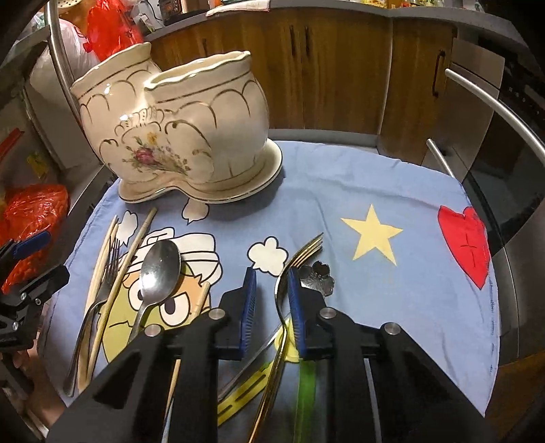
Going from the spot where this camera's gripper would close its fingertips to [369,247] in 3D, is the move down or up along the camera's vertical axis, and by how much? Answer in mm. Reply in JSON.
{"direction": "up", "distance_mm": 19}

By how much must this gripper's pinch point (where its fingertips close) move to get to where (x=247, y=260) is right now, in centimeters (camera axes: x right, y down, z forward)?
(-1.8, -0.9, 2.2)

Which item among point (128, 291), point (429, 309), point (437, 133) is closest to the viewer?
point (429, 309)

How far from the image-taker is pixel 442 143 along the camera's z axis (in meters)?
0.389

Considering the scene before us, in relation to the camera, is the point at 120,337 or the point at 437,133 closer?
the point at 120,337

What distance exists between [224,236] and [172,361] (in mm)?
112

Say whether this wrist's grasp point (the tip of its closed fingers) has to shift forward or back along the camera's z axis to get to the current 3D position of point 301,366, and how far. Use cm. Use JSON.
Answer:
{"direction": "back", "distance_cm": 2.7}

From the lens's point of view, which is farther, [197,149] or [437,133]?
[437,133]

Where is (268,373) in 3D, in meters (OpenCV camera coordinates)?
(-0.001, 0.086, 0.098)

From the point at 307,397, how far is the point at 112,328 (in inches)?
6.15

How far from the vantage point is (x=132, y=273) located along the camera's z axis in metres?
0.152

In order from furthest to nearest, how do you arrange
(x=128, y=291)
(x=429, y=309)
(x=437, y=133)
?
(x=437, y=133)
(x=128, y=291)
(x=429, y=309)

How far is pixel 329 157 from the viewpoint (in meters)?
0.204

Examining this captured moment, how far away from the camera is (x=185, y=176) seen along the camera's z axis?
0.156 metres

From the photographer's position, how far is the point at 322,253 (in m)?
0.146

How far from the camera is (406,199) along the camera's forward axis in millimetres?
163

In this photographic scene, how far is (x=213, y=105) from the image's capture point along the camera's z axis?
107mm

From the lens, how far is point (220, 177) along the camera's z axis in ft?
0.499

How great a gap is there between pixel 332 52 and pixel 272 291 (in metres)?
0.981

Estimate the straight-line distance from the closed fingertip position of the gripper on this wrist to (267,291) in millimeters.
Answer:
11

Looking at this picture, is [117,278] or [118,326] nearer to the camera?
[118,326]

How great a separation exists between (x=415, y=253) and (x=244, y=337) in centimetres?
13.9

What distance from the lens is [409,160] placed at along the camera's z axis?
608mm

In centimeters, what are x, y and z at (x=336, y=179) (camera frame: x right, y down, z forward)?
(6.1, -4.0, 18.3)

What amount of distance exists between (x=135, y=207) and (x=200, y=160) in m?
0.122

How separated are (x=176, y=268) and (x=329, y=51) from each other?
987 mm

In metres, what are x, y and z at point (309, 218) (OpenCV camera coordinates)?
(0.031, -0.004, 0.165)
